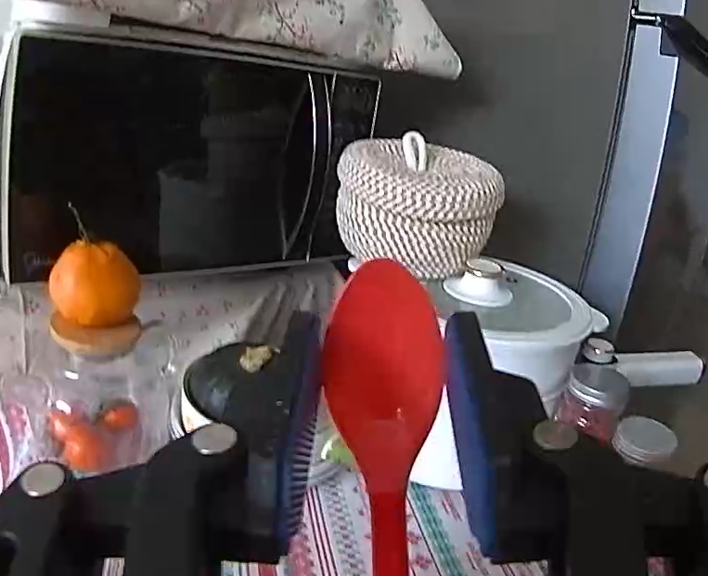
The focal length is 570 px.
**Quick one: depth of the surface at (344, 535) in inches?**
I'd say 17.9 in.

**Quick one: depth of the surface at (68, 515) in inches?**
I'd say 2.7 in.

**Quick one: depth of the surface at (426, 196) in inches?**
I'd say 19.3 in.

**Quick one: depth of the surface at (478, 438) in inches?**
I'd say 3.3 in.

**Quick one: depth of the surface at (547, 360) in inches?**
I'd say 18.3 in.

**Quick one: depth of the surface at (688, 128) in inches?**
I'd say 25.4 in.

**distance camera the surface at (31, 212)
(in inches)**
18.6 in, roughly.

